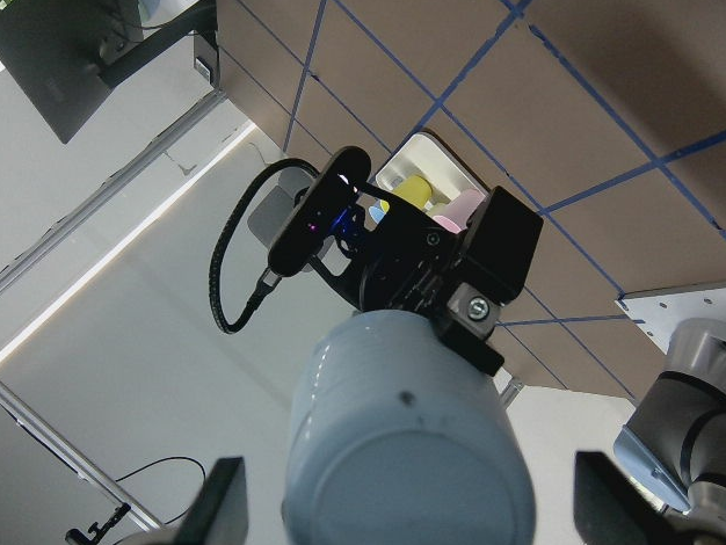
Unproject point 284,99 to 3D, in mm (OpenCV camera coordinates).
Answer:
(-179, -396, 1233)

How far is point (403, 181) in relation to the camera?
43.98 inches

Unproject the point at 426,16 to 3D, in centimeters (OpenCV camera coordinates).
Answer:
(8.3, -33.7, 71.0)

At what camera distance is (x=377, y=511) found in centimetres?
13.6

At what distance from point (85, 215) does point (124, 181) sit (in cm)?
13.3

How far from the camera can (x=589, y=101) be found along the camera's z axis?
2.055 feet

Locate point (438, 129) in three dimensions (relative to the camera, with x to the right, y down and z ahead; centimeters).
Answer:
(12.5, -23.5, 88.5)

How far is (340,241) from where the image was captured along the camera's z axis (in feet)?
1.036

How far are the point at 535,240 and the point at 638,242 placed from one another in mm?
607

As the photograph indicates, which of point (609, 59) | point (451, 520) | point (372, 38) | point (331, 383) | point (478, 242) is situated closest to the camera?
point (451, 520)

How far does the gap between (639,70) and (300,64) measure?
0.670 meters

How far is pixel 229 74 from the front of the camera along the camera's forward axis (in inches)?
53.14

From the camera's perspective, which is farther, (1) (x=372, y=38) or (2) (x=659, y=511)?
(1) (x=372, y=38)

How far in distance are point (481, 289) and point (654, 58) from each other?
17.79 inches

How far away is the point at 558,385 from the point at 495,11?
3.388 feet

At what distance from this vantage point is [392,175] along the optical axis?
1.133 meters

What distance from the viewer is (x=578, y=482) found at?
0.143m

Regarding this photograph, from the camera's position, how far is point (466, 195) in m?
0.938

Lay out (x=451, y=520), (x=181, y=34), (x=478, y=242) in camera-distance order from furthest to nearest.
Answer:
1. (x=181, y=34)
2. (x=478, y=242)
3. (x=451, y=520)

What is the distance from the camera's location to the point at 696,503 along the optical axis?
1.949 feet

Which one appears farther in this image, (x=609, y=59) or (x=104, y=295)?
(x=104, y=295)

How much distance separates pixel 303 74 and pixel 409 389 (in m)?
1.031
